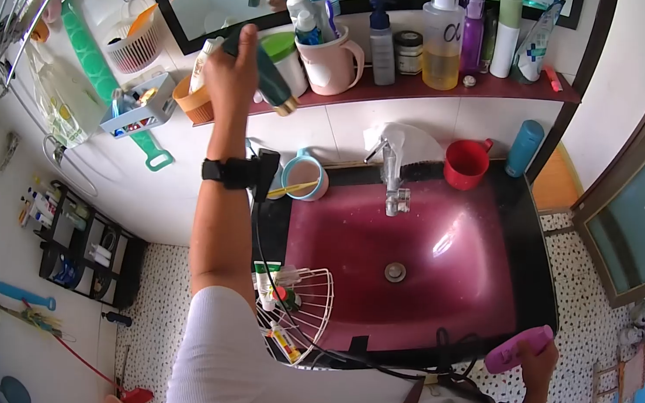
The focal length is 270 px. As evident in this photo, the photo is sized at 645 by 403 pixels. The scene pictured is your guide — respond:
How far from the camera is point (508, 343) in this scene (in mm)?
366

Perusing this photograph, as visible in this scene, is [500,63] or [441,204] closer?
[500,63]

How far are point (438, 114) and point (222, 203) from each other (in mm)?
500

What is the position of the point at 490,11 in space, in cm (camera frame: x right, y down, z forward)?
(26.1, -30.1, 27.9)

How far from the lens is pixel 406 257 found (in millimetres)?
691

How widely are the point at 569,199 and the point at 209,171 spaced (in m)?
1.811

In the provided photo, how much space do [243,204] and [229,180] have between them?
0.042 m

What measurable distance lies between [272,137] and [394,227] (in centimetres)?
39.3

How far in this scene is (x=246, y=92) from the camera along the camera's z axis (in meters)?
0.283

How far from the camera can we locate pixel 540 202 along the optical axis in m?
1.208

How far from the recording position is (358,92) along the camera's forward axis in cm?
41.9

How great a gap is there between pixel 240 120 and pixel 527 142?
59.1 centimetres

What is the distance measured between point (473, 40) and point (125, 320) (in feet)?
7.467

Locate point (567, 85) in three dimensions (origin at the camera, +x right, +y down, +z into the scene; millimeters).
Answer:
(493, -228, 329)

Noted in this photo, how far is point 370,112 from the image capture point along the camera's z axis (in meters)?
0.561

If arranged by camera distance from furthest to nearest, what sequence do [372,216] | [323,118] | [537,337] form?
1. [372,216]
2. [323,118]
3. [537,337]

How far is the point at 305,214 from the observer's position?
0.687 meters

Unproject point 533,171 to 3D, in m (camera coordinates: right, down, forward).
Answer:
(0.641, -0.082, 0.625)

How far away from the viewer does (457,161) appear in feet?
2.070

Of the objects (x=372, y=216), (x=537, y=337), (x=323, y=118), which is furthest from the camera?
(x=372, y=216)

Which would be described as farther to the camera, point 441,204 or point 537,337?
point 441,204

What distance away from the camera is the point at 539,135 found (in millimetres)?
449
